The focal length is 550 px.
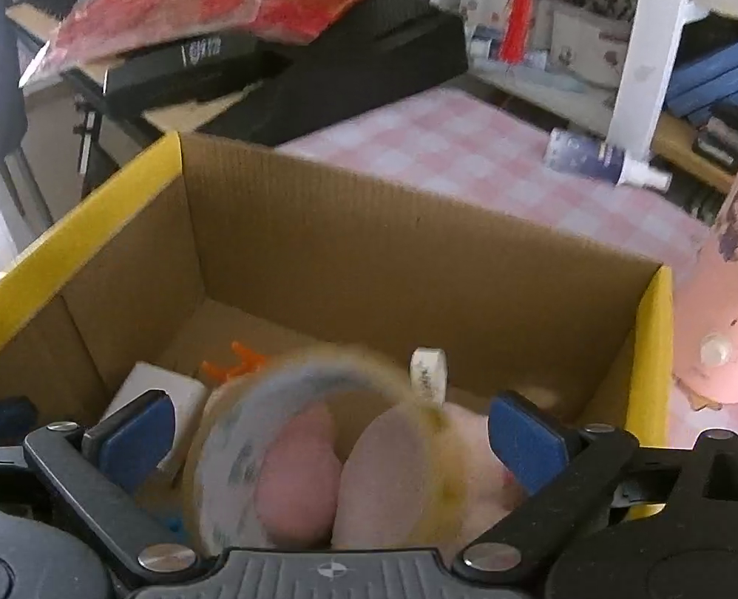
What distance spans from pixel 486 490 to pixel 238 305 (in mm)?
194

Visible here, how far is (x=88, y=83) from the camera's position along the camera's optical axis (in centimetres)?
57.2

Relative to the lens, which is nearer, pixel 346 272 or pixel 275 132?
pixel 346 272

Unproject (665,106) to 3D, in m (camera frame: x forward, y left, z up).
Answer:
(0.467, -0.298, 0.185)

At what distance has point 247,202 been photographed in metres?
0.260

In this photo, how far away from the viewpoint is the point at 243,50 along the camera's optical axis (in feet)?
1.563

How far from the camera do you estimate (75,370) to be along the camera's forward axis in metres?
0.227

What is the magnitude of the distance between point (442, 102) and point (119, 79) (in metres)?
0.326

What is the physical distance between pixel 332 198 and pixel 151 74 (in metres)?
0.340

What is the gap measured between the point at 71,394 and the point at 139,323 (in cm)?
5.5

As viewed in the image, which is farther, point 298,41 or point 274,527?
point 298,41

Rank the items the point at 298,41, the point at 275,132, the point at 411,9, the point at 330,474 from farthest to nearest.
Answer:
the point at 411,9 > the point at 298,41 > the point at 275,132 > the point at 330,474

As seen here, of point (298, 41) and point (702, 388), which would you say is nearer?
point (702, 388)

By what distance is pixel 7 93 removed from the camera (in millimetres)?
1032

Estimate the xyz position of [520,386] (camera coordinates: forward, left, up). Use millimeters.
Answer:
(265, -75, -44)

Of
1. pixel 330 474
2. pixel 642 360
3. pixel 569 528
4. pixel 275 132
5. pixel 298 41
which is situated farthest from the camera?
pixel 298 41

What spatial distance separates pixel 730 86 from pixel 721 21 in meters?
0.065

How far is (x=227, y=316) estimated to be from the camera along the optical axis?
319 mm

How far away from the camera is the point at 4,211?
1.534 metres

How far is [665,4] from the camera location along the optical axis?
351mm

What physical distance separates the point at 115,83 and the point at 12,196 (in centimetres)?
134.1

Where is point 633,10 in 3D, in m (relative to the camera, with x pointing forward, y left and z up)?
(0.533, -0.319, 0.333)

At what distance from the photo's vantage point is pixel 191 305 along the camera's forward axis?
1.024ft
